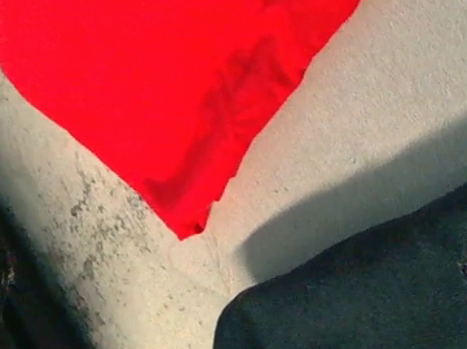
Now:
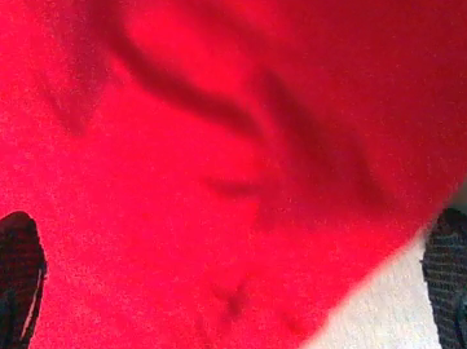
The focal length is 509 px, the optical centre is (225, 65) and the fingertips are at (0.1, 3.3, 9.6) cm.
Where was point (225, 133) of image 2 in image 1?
out of view
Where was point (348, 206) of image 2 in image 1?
out of view
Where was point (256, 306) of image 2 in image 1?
[261, 66]
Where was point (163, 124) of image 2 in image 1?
out of view
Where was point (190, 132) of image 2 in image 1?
out of view
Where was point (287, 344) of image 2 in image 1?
[279, 94]
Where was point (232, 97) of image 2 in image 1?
out of view
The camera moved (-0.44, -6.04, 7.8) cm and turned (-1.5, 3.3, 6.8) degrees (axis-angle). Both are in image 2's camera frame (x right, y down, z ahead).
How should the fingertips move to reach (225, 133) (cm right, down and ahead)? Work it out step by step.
Same point in image 1: out of view, so can't triangulate
Depth by eye ≈ 10.4 cm
Right of the camera = (x - centre x) × depth / focal length = (225 - 225) × 10.4 / 509 = 0.0 cm
Down from the camera = (y - centre y) × depth / focal length = (133 - 65) × 10.4 / 509 = 1.4 cm
From the fingertips = (right, down, depth) - fingertips = (0.0, 1.4, 10.4) - (0.1, 3.3, 9.6) = (-0.1, -1.9, 0.8) cm
If I closed now, would that point be between the fingertips? no
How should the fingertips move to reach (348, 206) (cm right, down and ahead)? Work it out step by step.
Same point in image 1: out of view, so can't triangulate
Depth by eye ≈ 9.6 cm
Right of the camera = (x - centre x) × depth / focal length = (348 - 225) × 9.6 / 509 = 2.3 cm
Down from the camera = (y - centre y) × depth / focal length = (206 - 65) × 9.6 / 509 = 2.7 cm
From the fingertips = (right, down, depth) - fingertips = (2.3, 2.7, 9.6) - (0.1, 3.3, 9.6) = (2.2, -0.6, 0.0) cm
If I closed now, would that point be between the fingertips? maybe
